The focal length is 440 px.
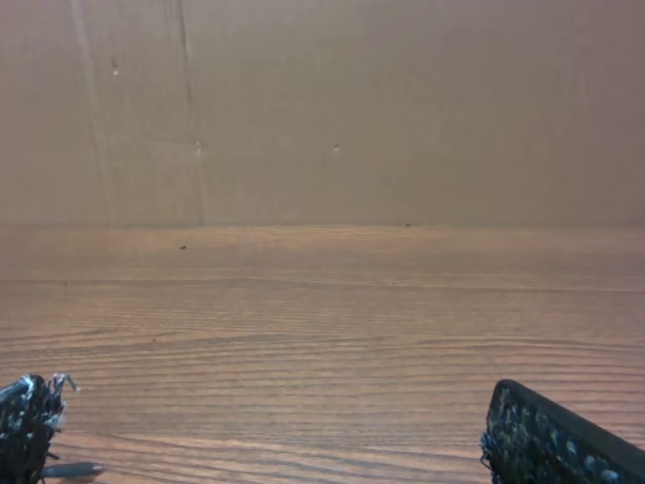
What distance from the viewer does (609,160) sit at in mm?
603

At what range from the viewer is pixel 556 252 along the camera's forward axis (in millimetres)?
562

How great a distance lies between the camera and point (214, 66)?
1.799 feet

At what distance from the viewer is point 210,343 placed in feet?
1.294

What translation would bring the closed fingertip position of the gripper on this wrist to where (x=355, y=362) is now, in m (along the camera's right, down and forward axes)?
(0.037, 0.068, 0.282)

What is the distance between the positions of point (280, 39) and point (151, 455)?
0.473 m

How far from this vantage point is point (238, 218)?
2.091 feet

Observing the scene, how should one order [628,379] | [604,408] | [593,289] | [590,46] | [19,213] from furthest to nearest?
[19,213] → [590,46] → [593,289] → [628,379] → [604,408]

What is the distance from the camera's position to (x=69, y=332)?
405mm

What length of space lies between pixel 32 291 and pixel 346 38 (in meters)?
0.478

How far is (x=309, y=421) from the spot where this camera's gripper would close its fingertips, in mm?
244

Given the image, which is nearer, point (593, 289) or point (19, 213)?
point (593, 289)

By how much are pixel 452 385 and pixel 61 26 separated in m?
0.610

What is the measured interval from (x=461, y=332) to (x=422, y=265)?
0.128 metres

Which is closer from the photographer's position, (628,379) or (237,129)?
(628,379)

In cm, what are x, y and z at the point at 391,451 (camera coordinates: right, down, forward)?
(4.6, 14.0, 29.7)

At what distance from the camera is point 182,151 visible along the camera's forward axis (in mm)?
595

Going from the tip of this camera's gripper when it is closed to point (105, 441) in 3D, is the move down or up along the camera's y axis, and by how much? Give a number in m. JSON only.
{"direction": "down", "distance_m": 0.108}

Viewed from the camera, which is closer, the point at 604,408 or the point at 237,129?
the point at 604,408

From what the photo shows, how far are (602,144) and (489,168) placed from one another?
0.455 feet

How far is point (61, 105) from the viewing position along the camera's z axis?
1.855ft

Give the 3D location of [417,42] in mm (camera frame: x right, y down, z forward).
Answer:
(113, -242, 539)

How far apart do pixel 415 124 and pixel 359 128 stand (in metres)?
0.073

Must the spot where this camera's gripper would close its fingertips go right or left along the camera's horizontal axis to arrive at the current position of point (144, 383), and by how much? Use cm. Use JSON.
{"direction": "left", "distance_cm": 13.7}

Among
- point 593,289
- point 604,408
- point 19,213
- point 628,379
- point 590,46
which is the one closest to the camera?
point 604,408

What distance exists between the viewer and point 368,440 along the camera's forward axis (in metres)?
0.304

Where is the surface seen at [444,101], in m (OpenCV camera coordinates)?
(0.153, -0.179, 0.570)
